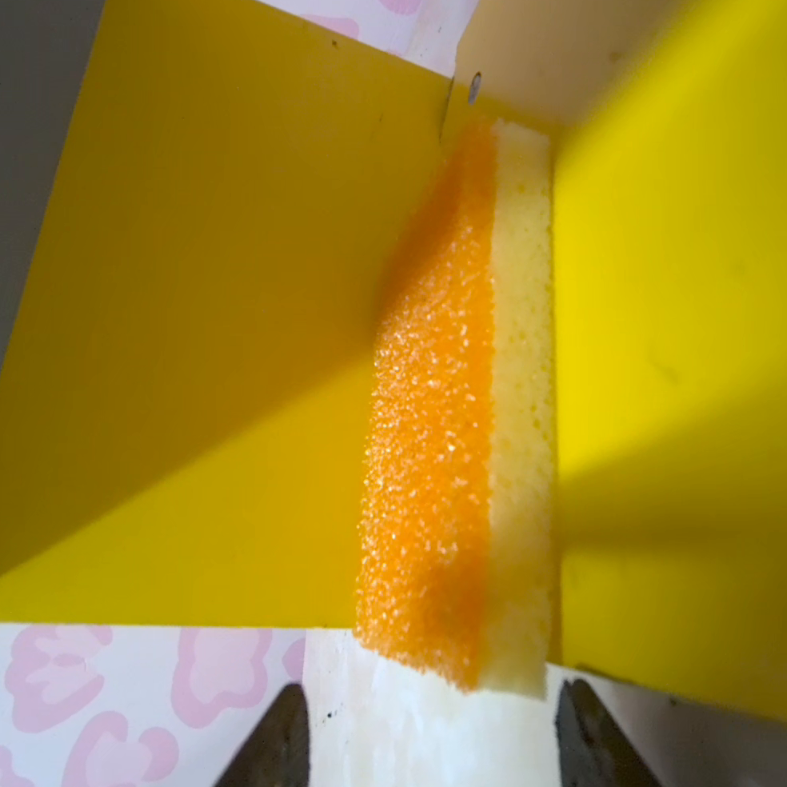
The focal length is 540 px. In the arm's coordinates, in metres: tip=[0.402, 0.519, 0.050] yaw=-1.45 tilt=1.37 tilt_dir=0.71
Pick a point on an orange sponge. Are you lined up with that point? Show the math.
Orange sponge: at (458, 565)
Where the gripper would land if lowered straight down: (457, 712)
Offset right in the image ~ 0.005 m
Offset up in the image ~ 0.024 m
Image right, in the arm's axes = (cos(yaw), sin(yaw)) = (cos(-1.45), sin(-1.45)) = (0.121, -0.993)
Image up, in the arm's axes = (-sin(yaw), cos(yaw)) = (0.993, 0.121)
Move = offset right * image right + offset up * image up = 0.005 * (0.121, -0.993) + 0.024 * (0.993, 0.121) = (0.024, -0.002) m
New position = tip + move = (0.402, 0.519) + (0.024, -0.002) = (0.426, 0.517) m
Distance to move = sqrt(0.024**2 + (-0.002)**2) = 0.024 m
Lined up (within 0.02 m)? 0.024 >= 0.02, so no
